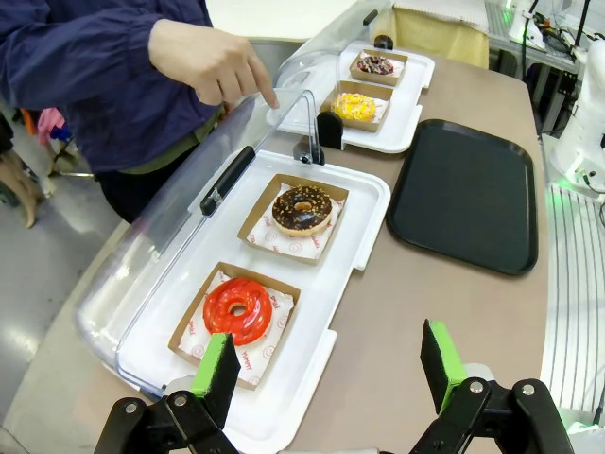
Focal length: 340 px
the chocolate donut at (301, 212) grip opening:
3.6 inches
front-most of the red donut at (240, 292), the small brown cardboard tray at (388, 79):
the red donut
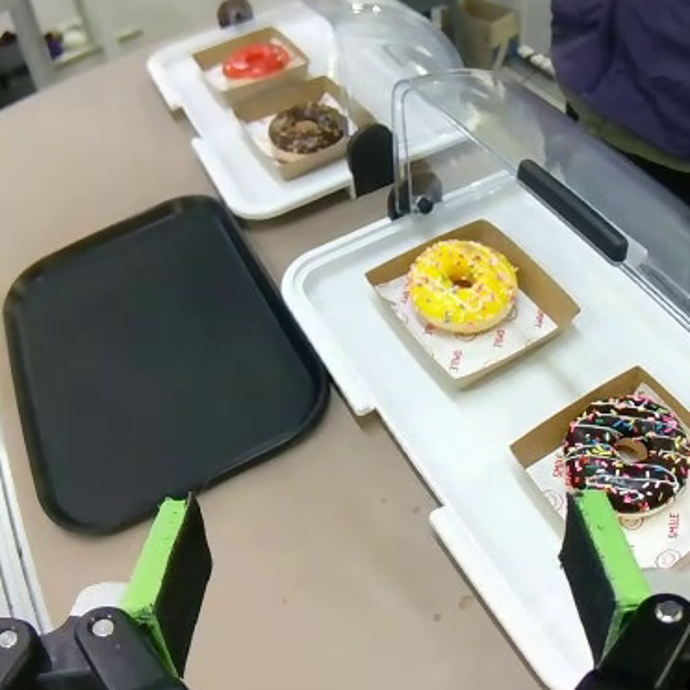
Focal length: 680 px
the yellow donut at (460, 282) grip opening:
3.5 inches
front-most of the chocolate donut at (638, 427), the yellow donut at (460, 282):
the chocolate donut
